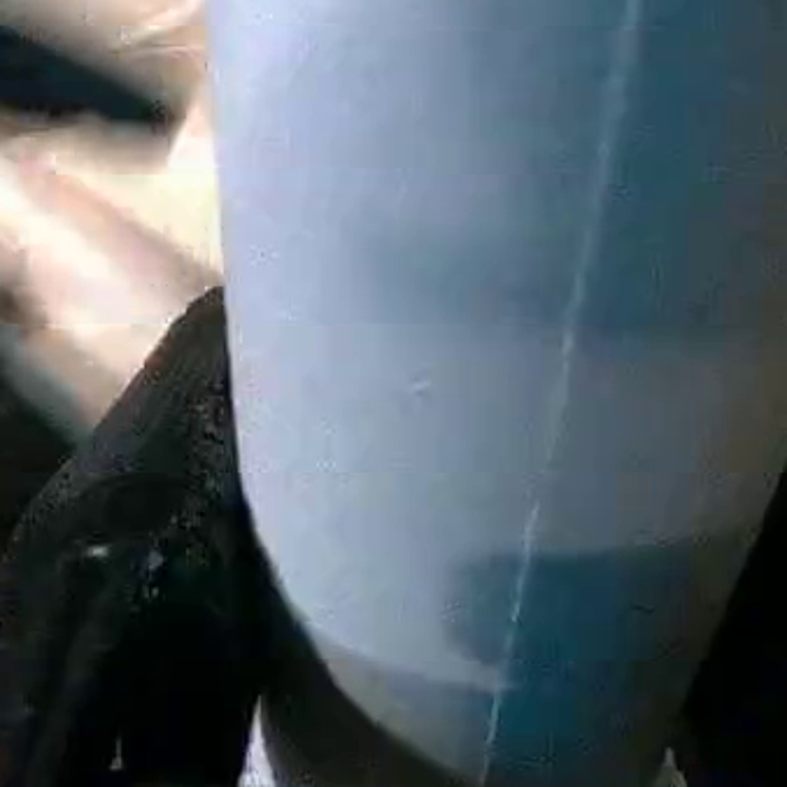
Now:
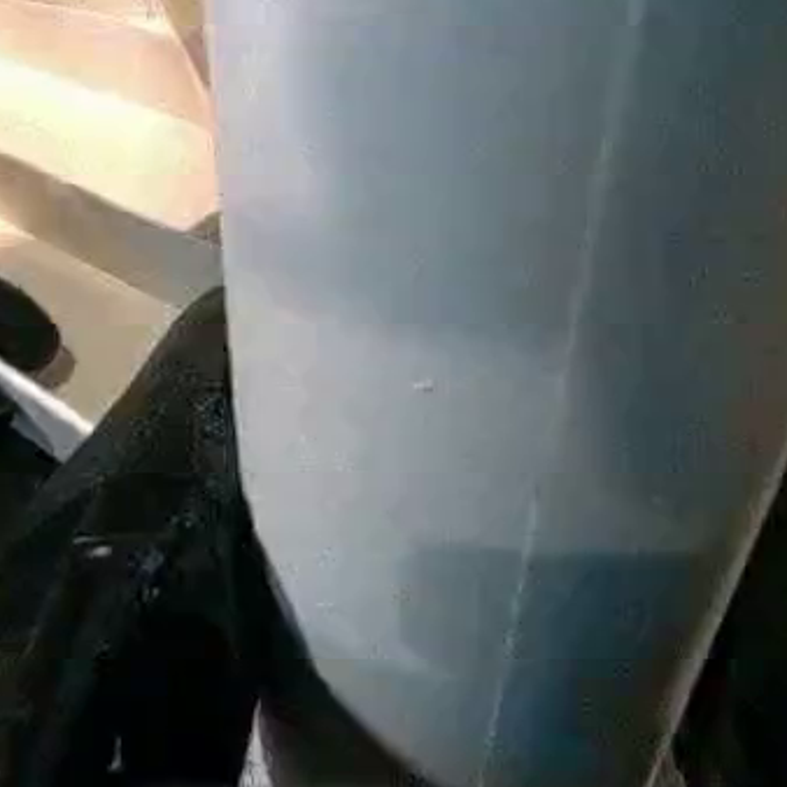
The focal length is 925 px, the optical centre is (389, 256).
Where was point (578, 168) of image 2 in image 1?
moved
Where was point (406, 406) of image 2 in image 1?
moved
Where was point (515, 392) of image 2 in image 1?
moved
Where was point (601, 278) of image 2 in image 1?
moved
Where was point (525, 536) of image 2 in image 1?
moved
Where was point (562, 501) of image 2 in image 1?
moved
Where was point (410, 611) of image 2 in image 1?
moved
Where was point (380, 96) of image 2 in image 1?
moved
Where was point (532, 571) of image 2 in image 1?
moved
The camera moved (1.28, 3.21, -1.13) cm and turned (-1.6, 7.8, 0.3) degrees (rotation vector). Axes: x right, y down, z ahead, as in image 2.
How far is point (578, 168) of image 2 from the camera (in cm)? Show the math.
Match in image 1: it moved, so can't triangulate
Estimated depth ≈ 4.7 cm
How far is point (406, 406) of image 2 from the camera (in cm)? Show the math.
Match in image 1: it moved, so can't triangulate
Estimated depth ≈ 5.6 cm
